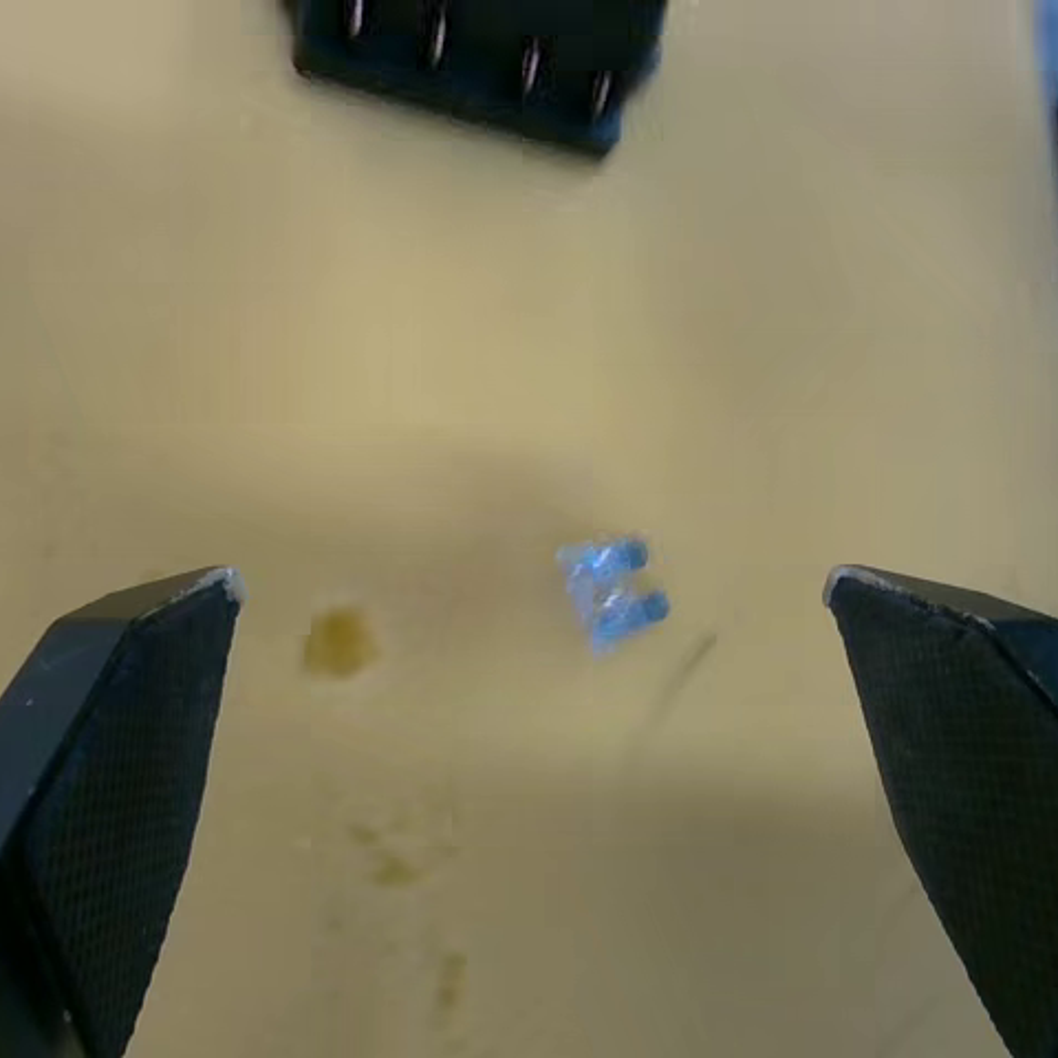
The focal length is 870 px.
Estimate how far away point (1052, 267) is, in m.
0.21
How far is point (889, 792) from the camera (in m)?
0.09
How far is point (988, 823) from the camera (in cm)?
7.3
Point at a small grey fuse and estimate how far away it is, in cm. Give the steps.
Pixel: (611, 596)
Opposite edges: (597, 544), (632, 634)
Apparent size = √((632 − 597)² + (634 − 544)²) = 97 px
True size ≈ 1.6 cm
Distance = focal length × true size / apparent size = 870 × 1.6 / 97 = 14.4 cm
